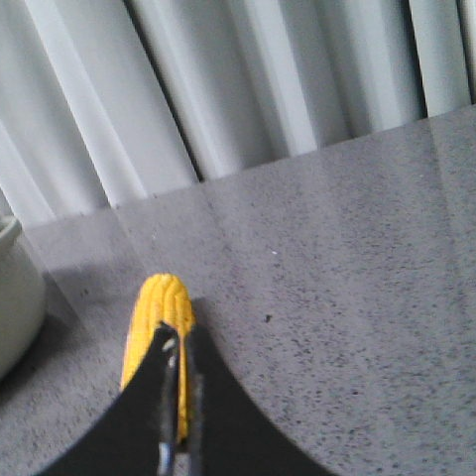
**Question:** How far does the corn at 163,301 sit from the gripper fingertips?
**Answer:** 238 mm in a straight line.

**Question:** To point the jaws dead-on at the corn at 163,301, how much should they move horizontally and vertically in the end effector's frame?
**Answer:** Go 9 mm to the left and 104 mm down.

